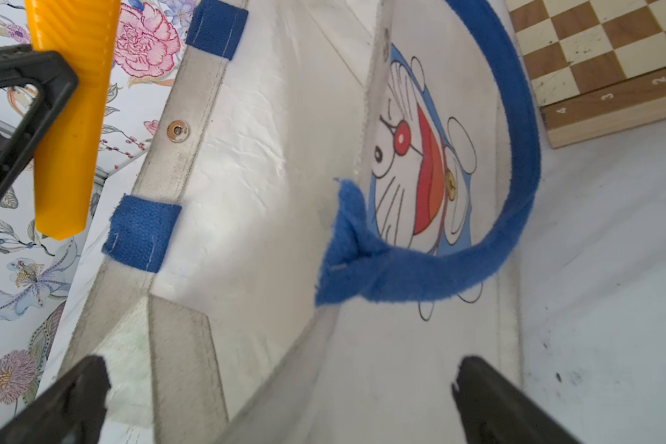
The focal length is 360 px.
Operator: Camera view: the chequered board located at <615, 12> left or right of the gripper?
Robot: right
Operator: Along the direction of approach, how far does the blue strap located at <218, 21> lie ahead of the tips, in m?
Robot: about 0.216 m
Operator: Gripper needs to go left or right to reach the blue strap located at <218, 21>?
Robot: left
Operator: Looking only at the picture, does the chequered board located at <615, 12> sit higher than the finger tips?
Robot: yes
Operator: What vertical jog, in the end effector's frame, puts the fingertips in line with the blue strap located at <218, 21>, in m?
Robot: up 0.064 m
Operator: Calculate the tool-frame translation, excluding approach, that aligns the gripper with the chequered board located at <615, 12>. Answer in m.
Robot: right 0.244 m and up 0.070 m
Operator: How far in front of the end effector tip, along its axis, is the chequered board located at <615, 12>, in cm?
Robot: about 22.5 cm
